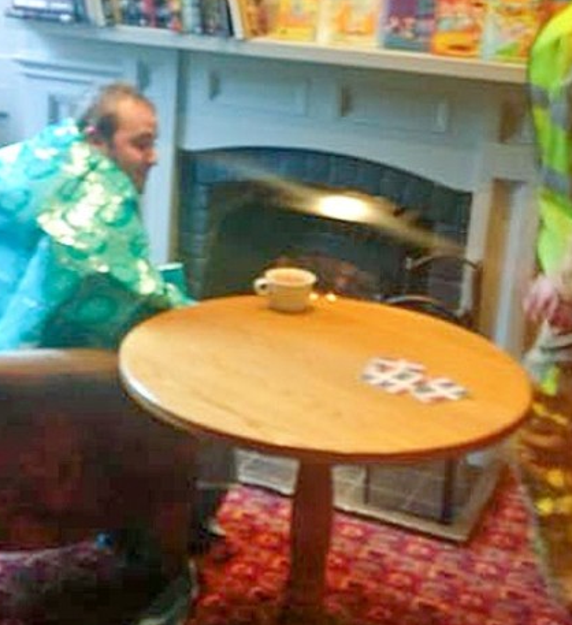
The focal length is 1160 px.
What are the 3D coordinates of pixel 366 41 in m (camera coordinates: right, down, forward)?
(0.21, -0.71, 3.03)

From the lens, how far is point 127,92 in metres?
2.30

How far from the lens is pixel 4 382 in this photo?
1.94 meters

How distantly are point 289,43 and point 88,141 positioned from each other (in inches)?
38.4

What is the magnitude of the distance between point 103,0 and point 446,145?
41.1 inches

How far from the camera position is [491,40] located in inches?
112

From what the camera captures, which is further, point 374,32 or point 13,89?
point 13,89

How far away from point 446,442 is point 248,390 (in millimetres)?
322

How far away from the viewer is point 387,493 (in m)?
2.94

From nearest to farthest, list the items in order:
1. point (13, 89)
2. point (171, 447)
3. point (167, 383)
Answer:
point (167, 383), point (171, 447), point (13, 89)

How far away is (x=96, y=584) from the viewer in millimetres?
2426

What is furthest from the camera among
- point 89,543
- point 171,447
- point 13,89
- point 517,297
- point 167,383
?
point 13,89

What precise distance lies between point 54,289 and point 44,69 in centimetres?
168

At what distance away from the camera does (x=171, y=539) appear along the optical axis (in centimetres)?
229

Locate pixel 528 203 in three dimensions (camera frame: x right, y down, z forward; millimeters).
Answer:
(631, -285, 3028)

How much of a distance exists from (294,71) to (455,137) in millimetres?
484

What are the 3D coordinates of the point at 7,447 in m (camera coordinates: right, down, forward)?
(-0.49, 0.24, 2.03)

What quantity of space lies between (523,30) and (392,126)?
46 centimetres

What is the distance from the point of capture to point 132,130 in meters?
2.29

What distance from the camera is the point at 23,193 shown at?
2036 millimetres

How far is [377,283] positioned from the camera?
346 centimetres

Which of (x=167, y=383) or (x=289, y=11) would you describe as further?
(x=289, y=11)

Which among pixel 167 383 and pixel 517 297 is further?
pixel 517 297
